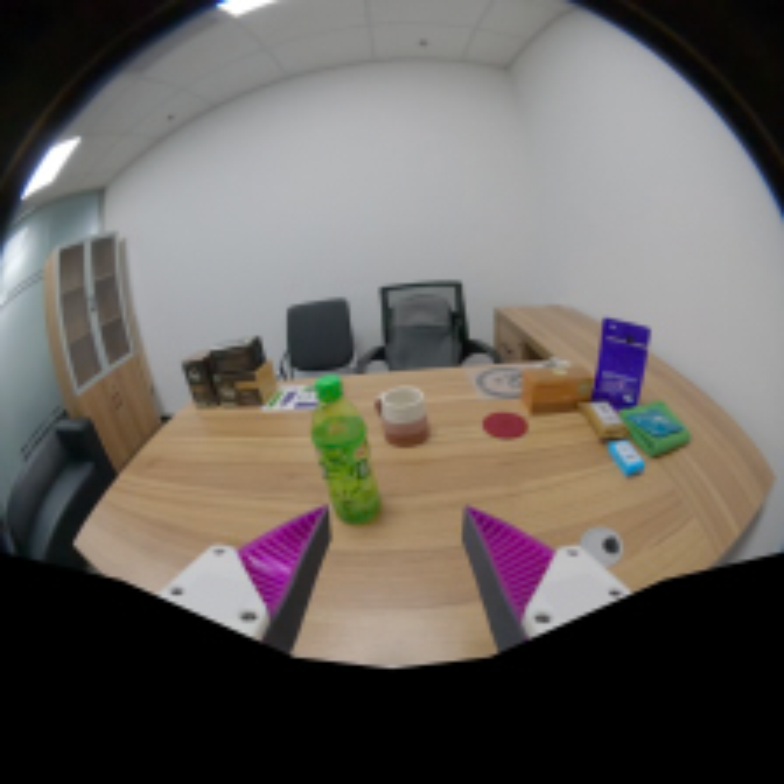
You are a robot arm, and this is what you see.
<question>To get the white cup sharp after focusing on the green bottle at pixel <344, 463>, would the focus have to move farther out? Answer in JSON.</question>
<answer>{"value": "yes"}</answer>
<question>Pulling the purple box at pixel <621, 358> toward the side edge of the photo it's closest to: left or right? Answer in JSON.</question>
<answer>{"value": "right"}</answer>
